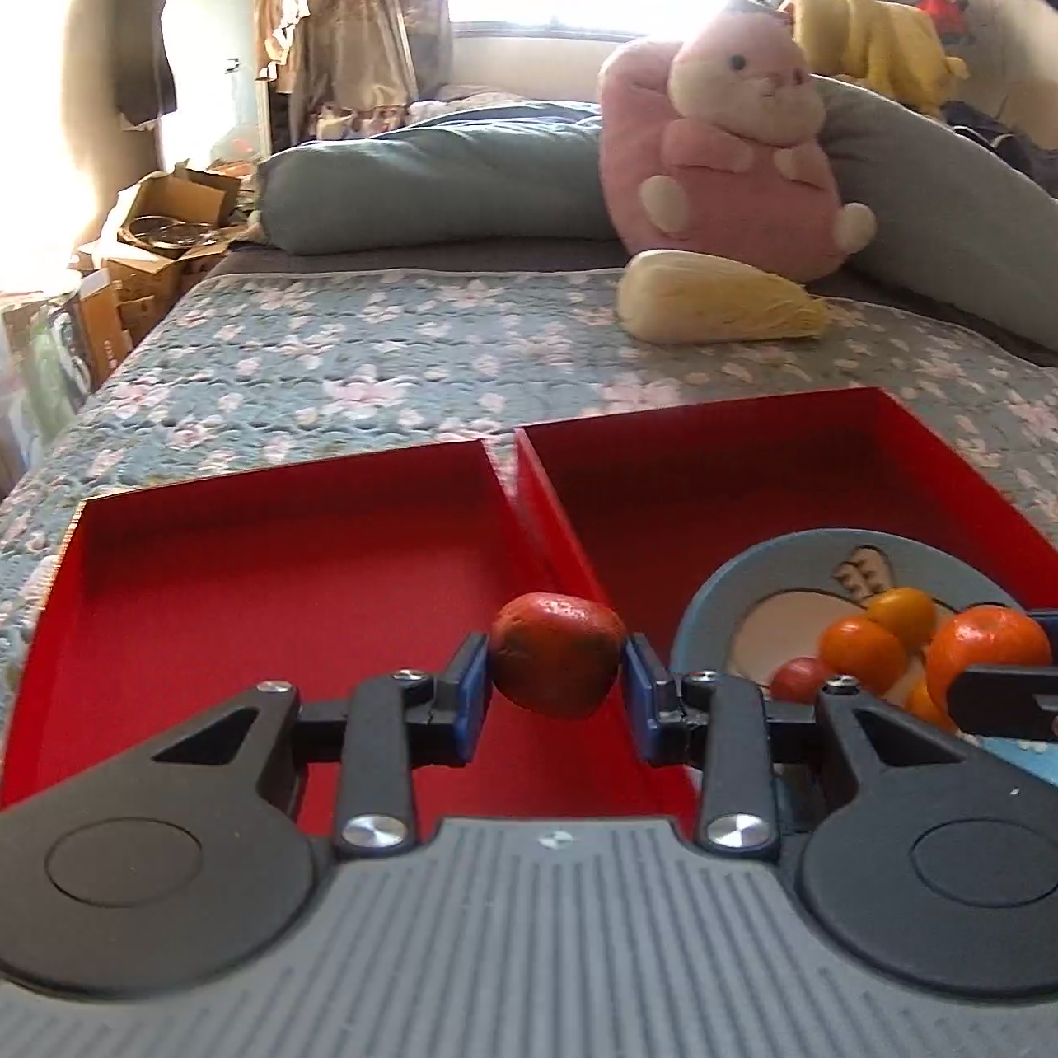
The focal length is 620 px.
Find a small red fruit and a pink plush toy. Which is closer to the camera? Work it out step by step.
Small red fruit: at (555, 647), depth ≈ 13.7 cm
Pink plush toy: at (711, 159), depth ≈ 57.1 cm
Comparison: 13.7 < 57.1
Answer: small red fruit
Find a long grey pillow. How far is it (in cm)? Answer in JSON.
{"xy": [505, 170], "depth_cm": 67.8}
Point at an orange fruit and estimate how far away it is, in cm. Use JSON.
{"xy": [857, 647], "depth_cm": 22.6}
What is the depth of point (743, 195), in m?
0.58
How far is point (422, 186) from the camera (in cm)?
65.7
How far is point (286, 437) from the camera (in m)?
0.38
